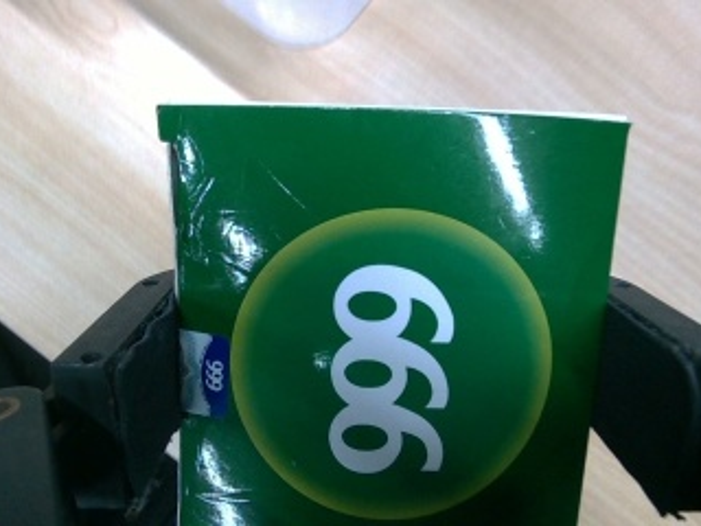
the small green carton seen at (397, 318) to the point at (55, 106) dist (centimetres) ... 20.1
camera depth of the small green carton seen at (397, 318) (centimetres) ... 7.9
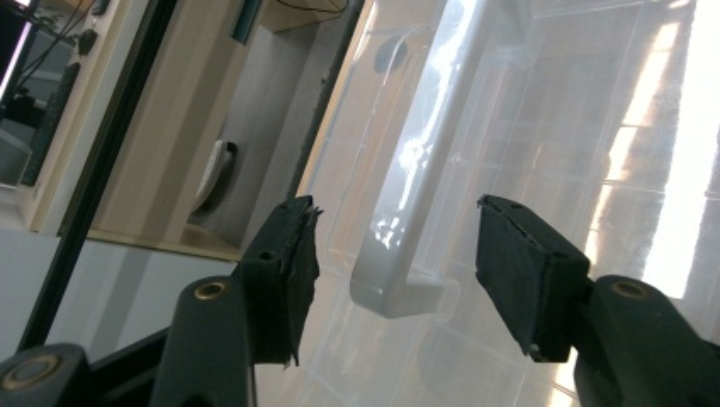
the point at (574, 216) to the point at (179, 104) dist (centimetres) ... 129.4
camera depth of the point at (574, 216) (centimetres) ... 25.7
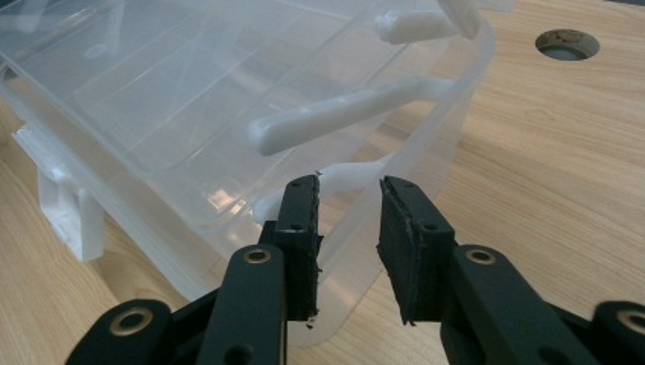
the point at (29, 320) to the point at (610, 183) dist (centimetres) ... 39.6
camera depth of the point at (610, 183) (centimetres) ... 21.4
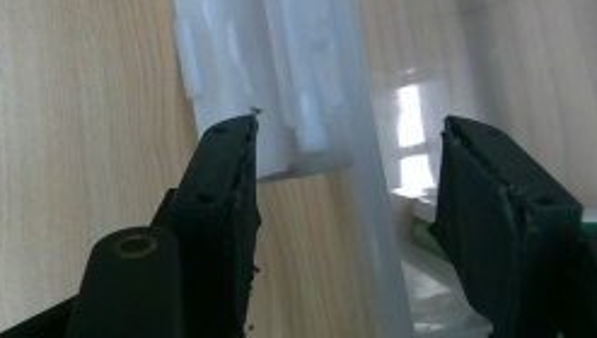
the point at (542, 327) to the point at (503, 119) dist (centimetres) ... 11.8
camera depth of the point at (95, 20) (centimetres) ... 17.8
